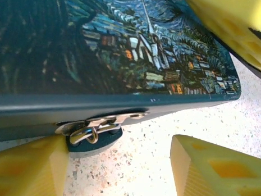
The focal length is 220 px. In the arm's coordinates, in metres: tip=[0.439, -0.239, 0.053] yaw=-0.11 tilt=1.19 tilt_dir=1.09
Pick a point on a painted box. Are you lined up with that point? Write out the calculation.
Painted box: pixel (105, 43)
Going straight down, the gripper lands at: (71, 158)
Error right in the image ~ -0.035 m (measured in the arm's xy plane; from this camera angle, the point appears right of the landing spot)
Error up in the image ~ 0.016 m
Image right, in the arm's axes = (cos(yaw), sin(yaw)) = (cos(-0.11), sin(-0.11)) = (0.994, -0.110)
Image up, in the arm's axes = (-sin(yaw), cos(yaw)) = (0.110, 0.994)
Move = error right * image right + error up * image up = -0.035 * (0.994, -0.110) + 0.016 * (0.110, 0.994) = (-0.033, 0.020) m
New position = tip + move = (0.439, -0.239) + (-0.033, 0.020) = (0.406, -0.219) m
Length of the move = sqrt((-0.033)**2 + 0.020**2) = 0.039 m
Lined up (within 0.02 m)? 0.039 >= 0.02, so no
